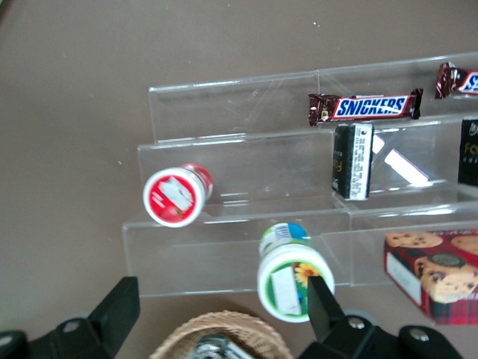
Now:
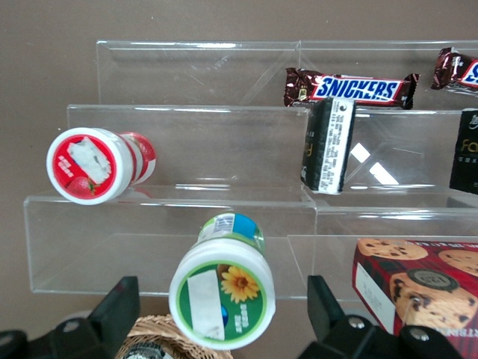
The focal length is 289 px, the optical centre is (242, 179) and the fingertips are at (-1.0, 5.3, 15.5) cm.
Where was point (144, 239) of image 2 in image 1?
[215, 248]
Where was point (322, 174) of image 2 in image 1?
[351, 185]
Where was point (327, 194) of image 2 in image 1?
[357, 200]
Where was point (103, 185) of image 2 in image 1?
[187, 212]
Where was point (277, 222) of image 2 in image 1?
[319, 226]
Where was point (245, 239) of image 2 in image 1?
[305, 243]
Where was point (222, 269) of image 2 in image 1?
[295, 265]
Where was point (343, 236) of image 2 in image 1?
[370, 231]
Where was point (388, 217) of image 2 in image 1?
[409, 214]
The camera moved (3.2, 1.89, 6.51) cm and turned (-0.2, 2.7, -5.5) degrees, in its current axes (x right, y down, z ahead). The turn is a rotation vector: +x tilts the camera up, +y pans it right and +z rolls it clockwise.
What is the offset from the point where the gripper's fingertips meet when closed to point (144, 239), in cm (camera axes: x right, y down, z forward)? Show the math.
In image 1: (215, 248)
Lens distortion: small
Without the rotation = (215, 248) rotated by (0.2, -2.7, 5.5) degrees = (195, 244)
Disparity in x = 195 - 144 = 51 px
Pixels from centre = 195 - 242 = -47 px
Depth = (focal length * move right - pixels from centre * move ahead) / disparity = (289 * 3.2 - (-47) * 6.51) / 51 = (924.8 - (-305.97)) / 51 = 1230.77 / 51 = 24.1 cm
Right of the camera = (x - centre x) * depth / focal length = (144 - 242) * 24.1 / 289 = -8.2 cm
Down from the camera = (y - centre y) * depth / focal length = (239 - 179) * 24.1 / 289 = 5.0 cm
Offset = (right, down, depth) - fingertips = (-8.2, 5.0, 24.1) - (-1.0, 5.3, 15.5) = (-7.2, -0.3, 8.6) cm
Would closing now pinch that exact spot? no
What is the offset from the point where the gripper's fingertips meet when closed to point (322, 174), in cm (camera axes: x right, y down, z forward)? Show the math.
In image 1: (351, 185)
Lens distortion: small
Without the rotation = (351, 185) rotated by (0.2, -2.7, 5.5) degrees = (335, 194)
Disparity in y = 194 - 174 = 20 px
Pixels from centre = 194 - 179 = 15 px
Depth = (focal length * move down - pixels from centre * move ahead) / disparity = (289 * 1.89 - 15 * 6.51) / 20 = (546.21 - 97.65) / 20 = 448.56 / 20 = 22.4 cm
Right of the camera = (x - centre x) * depth / focal length = (322 - 242) * 22.4 / 289 = 6.2 cm
Down from the camera = (y - centre y) * depth / focal length = (174 - 179) * 22.4 / 289 = -0.4 cm
Offset = (right, down, depth) - fingertips = (6.2, -0.4, 22.4) - (-1.0, 5.3, 15.5) = (7.2, -5.7, 6.9) cm
Would closing now pinch that exact spot? no
